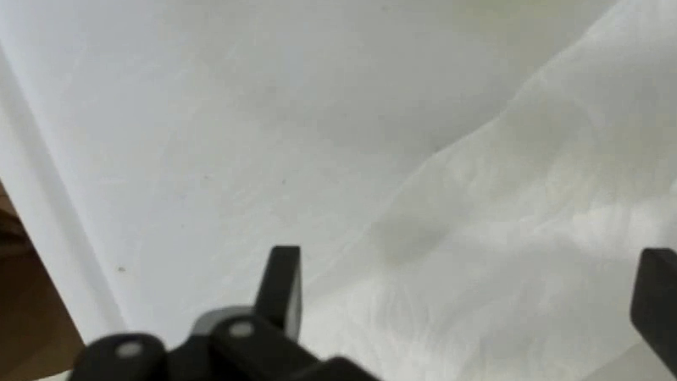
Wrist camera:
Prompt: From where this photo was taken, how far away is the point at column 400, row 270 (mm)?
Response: 238 millimeters.

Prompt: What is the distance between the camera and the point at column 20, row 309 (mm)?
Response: 551 millimeters.

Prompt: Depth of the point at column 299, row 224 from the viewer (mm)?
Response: 225 millimeters.

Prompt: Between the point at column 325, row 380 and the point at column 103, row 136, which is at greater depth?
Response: The point at column 103, row 136.

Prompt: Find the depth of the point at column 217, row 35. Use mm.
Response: 182 millimeters.

